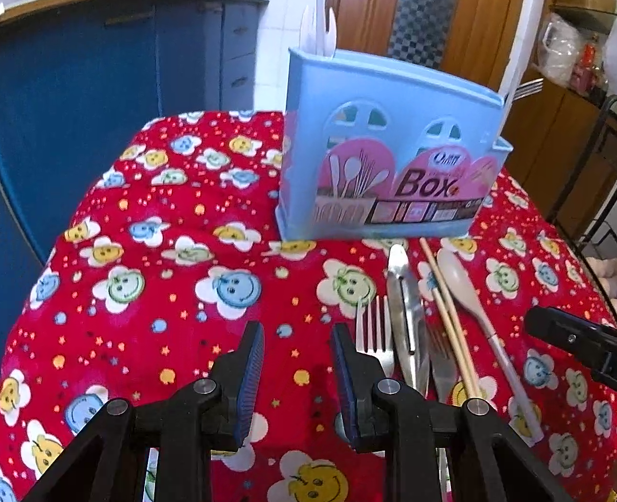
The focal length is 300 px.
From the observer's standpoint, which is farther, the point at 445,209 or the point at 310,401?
the point at 445,209

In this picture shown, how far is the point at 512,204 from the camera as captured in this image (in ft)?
1.10

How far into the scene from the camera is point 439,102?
0.502 feet

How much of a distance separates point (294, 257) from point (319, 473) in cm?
13.3

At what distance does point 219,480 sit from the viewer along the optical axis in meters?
0.10

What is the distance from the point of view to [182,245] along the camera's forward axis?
0.708ft

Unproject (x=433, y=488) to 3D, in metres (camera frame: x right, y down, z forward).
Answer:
(0.026, 0.048, 0.042)

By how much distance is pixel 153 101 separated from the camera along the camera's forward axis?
60.4 centimetres

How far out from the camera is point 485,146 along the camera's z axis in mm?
186

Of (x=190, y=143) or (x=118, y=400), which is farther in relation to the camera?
(x=190, y=143)

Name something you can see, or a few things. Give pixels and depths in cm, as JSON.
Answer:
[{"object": "steel peeler", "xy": [404, 308], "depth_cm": 18.4}, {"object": "cream spoon", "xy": [469, 289], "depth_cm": 20.3}, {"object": "light-blue utensil box", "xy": [382, 155], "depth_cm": 17.6}, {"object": "red flowered tablecloth", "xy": [162, 289], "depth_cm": 16.7}]

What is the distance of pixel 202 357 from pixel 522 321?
0.788 ft

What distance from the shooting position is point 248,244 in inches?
8.77

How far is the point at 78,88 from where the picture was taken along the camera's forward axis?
352 mm

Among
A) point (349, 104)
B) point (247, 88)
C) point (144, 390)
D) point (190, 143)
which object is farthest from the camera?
point (247, 88)

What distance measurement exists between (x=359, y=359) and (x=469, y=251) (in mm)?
189

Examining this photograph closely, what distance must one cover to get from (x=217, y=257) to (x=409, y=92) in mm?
169

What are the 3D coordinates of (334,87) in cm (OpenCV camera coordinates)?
(1.5, -8.9, 14.3)
